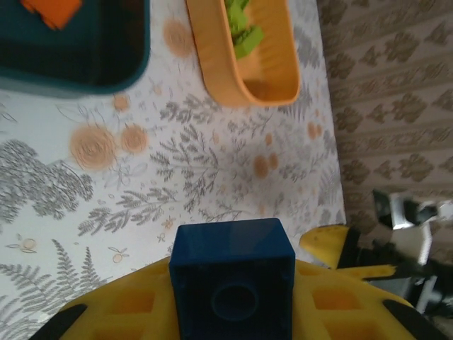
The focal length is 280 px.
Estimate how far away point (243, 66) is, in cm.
42.4
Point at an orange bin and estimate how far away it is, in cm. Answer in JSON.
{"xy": [265, 78], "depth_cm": 45.1}
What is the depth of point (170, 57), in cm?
32.2
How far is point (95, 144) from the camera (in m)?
0.249
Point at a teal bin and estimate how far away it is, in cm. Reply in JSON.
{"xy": [98, 56], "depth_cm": 25.0}
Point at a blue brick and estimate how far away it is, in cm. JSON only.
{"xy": [231, 268], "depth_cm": 7.4}
